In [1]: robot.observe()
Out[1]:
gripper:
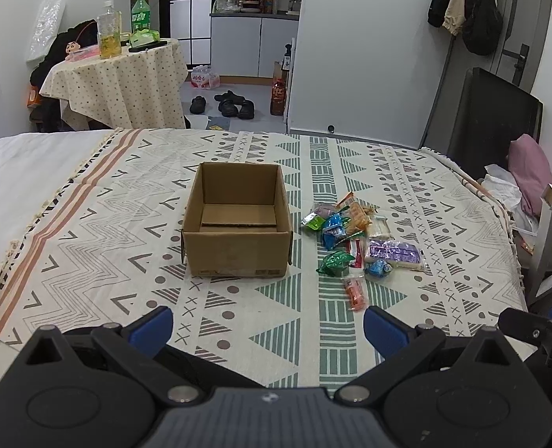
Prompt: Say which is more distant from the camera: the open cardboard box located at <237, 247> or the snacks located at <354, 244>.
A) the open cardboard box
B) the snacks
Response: B) the snacks

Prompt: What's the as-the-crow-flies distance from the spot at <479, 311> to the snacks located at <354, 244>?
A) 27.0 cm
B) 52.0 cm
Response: A) 27.0 cm

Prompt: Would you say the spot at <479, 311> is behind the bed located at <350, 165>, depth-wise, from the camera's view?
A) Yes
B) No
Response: B) No

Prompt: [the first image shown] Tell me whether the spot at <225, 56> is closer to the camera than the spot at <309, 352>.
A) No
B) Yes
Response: A) No

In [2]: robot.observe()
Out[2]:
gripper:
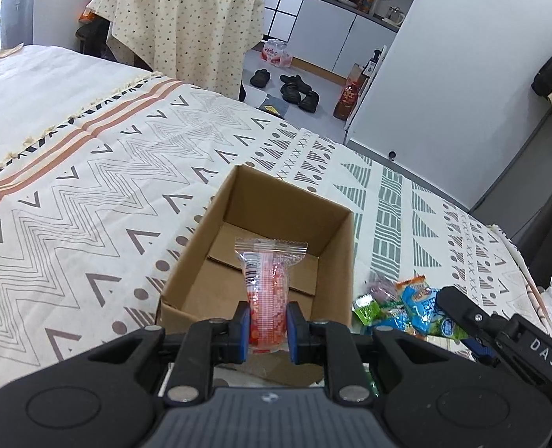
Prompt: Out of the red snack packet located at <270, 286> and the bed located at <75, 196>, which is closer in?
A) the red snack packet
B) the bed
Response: A) the red snack packet

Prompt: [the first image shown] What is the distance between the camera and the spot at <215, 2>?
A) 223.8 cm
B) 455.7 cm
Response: A) 223.8 cm

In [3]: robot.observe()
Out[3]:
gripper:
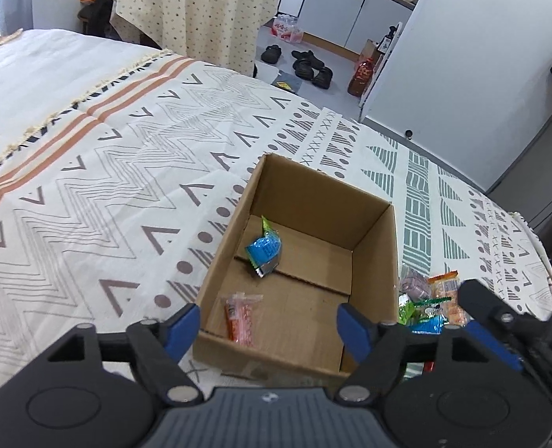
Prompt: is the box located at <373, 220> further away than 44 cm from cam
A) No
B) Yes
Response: A) No

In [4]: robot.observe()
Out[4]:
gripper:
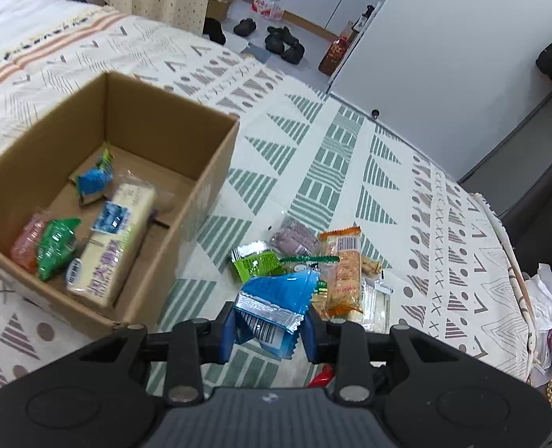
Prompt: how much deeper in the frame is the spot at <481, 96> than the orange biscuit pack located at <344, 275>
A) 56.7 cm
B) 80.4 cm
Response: B) 80.4 cm

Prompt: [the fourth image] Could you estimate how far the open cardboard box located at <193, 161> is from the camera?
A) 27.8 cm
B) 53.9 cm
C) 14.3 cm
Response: A) 27.8 cm

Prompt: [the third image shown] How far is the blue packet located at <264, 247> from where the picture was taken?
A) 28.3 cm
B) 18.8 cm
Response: A) 28.3 cm

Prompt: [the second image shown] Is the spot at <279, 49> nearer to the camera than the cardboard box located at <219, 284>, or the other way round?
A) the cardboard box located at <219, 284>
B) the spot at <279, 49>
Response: A) the cardboard box located at <219, 284>

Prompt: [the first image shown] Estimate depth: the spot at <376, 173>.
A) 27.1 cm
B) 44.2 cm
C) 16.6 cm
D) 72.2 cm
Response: D) 72.2 cm

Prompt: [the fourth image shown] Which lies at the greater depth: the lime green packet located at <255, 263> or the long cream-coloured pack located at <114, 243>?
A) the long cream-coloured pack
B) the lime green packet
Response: B) the lime green packet

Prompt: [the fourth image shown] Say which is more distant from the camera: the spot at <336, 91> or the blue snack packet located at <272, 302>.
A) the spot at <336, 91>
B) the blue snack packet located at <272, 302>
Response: A) the spot at <336, 91>

